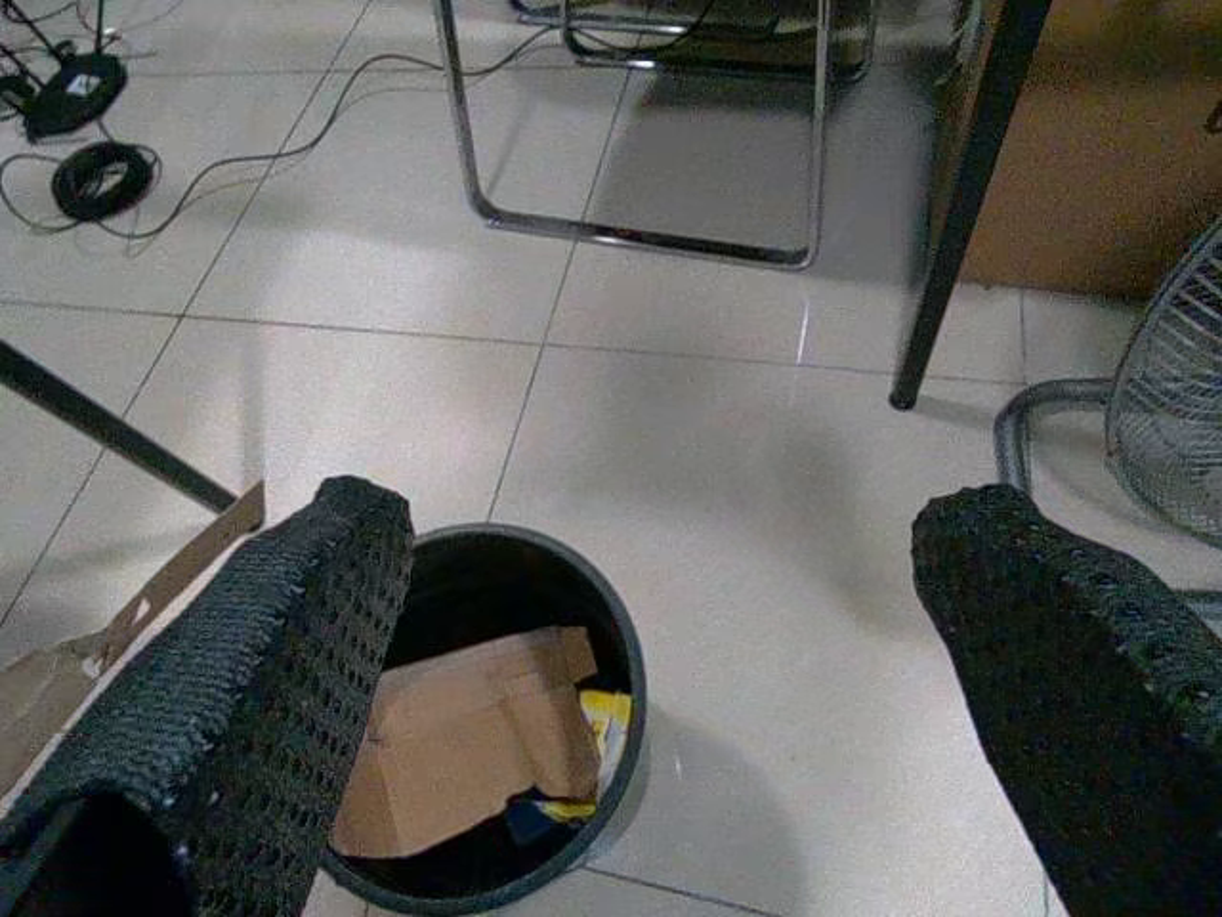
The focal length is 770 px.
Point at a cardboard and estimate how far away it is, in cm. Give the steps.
Position in the image: (482, 725)
Opposite edges: (435, 659), (482, 818)
Size in the image = √((482 - 435)² + (818 - 659)²) = 166 px
Actual size ≈ 12.8 cm
Distance = focal length × actual size / size in the image = 770 × 12.8 / 166 = 59.4 cm
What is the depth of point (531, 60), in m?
1.239
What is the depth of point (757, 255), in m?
0.966
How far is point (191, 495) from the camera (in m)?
0.809
